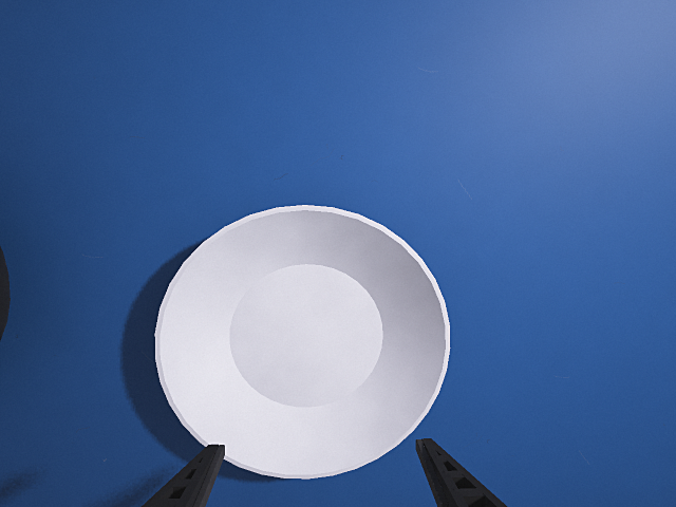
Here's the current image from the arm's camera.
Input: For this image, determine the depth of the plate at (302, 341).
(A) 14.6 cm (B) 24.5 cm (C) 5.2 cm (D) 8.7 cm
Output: B
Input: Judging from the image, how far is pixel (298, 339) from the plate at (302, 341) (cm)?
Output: 0.3 cm
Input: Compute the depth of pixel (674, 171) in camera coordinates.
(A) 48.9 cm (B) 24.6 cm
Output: B
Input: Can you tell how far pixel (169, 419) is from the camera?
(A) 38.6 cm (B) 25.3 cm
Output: B
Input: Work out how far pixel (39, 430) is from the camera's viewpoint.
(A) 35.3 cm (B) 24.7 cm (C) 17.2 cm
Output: B
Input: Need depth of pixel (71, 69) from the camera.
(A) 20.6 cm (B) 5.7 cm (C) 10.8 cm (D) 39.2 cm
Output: A
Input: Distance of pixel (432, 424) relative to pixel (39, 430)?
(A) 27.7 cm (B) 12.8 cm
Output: A
